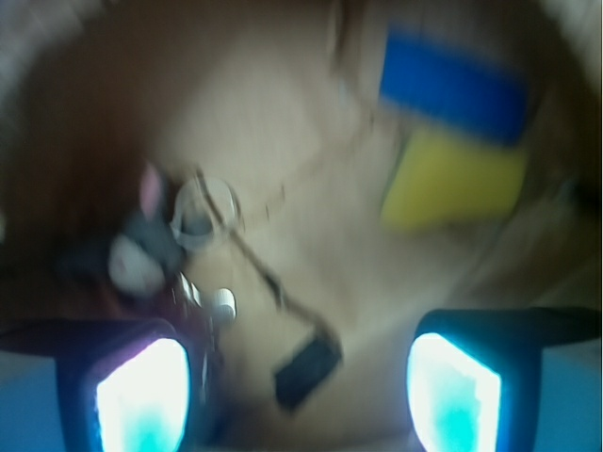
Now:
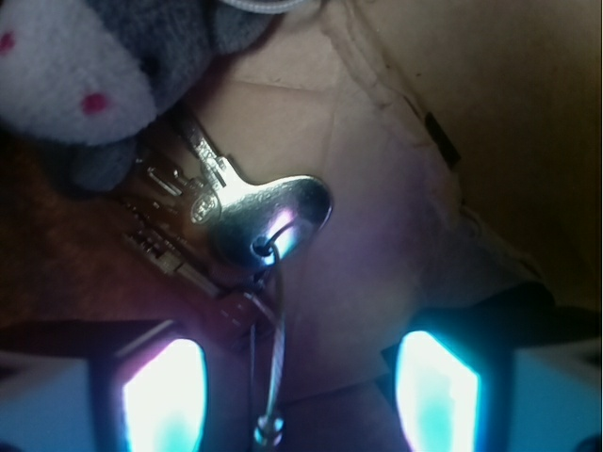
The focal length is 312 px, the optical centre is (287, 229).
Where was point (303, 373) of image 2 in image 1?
[237, 389]
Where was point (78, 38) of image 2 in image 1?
[143, 264]
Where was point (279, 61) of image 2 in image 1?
[210, 252]
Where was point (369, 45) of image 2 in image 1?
[240, 245]
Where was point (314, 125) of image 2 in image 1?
[225, 273]
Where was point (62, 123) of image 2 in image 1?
[136, 286]
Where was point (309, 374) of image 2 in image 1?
[240, 390]
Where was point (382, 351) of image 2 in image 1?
[271, 372]
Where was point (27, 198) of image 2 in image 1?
[106, 308]
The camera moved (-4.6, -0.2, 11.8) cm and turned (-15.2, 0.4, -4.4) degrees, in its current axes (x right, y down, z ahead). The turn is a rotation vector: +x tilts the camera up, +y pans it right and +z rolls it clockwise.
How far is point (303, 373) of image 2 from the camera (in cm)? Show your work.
Match in image 1: (237, 389)
Lens distortion: small
Corrected for the turn = (237, 389) rotated by (15.2, -0.4, 4.4) degrees = (231, 291)
Disparity in y = 291 − 373 = -82 px
Pixels from centre = 291 − 229 = 62 px
Depth = (focal length × move down − pixels from centre × move ahead) / disparity = (312 × (-0.2) − 62 × 11.8) / (-82) = (-62.4 − 731.6) / (-82) = -794 / (-82) = 9.7 cm
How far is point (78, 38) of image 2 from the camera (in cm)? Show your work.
Match in image 1: (143, 264)
Lens distortion: too large to triangulate
Depth ≈ 4.3 cm
